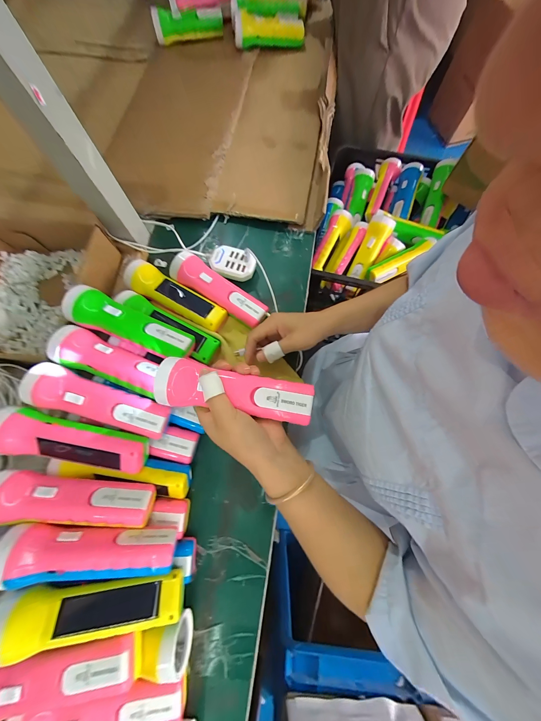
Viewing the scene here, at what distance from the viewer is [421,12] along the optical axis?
1.485 feet

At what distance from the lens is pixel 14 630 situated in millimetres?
227

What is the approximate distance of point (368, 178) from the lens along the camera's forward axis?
0.610 metres

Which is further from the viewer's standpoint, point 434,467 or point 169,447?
point 169,447

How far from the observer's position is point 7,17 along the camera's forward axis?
21.7 cm

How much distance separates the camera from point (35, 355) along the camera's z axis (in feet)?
1.203

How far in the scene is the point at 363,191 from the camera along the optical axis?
0.609 metres

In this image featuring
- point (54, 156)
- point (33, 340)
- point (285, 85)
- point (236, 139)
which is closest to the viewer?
point (54, 156)

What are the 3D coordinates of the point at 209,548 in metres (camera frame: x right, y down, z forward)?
(-0.078, 0.242, 0.321)

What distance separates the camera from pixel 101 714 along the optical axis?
0.815 ft

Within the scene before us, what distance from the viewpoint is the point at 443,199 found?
59.2cm

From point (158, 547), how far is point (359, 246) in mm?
634

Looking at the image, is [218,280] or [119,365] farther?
[218,280]

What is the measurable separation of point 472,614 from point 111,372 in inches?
14.80

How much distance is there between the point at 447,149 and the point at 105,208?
6.288 ft

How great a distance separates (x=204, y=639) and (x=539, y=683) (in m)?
0.322

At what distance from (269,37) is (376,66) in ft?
0.861

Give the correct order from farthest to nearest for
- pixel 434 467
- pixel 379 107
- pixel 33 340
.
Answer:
pixel 379 107
pixel 33 340
pixel 434 467

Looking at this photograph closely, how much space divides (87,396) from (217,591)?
0.941ft

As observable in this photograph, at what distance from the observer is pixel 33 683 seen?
0.231 meters

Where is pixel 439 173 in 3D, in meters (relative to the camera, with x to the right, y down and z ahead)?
(0.399, -0.440, 0.586)

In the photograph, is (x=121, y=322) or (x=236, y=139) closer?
(x=121, y=322)

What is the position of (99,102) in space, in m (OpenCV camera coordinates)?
(-0.541, -0.817, 0.788)
